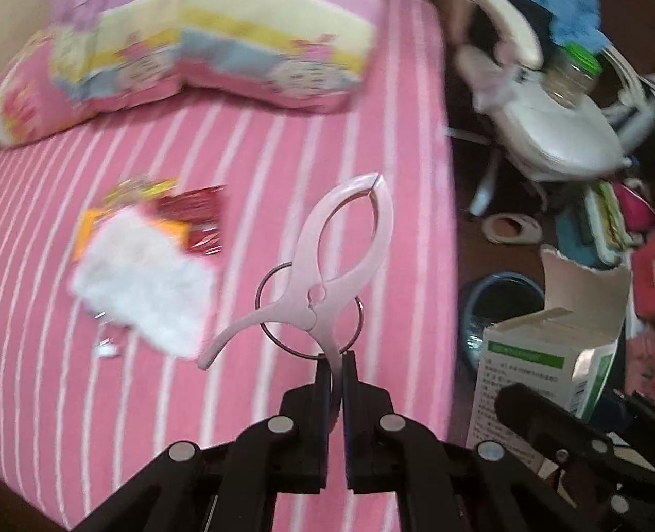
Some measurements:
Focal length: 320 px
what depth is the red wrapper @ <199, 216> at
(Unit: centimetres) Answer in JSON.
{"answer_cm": 40.9}

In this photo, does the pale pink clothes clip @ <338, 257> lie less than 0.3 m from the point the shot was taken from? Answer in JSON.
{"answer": false}

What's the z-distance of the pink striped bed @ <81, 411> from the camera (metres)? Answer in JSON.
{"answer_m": 0.322}

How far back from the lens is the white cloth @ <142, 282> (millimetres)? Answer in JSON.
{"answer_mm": 339}

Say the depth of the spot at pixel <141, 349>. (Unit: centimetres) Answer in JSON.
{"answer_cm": 36.4}

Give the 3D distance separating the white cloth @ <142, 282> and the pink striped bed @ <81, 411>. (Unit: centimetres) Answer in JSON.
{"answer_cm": 23.8}

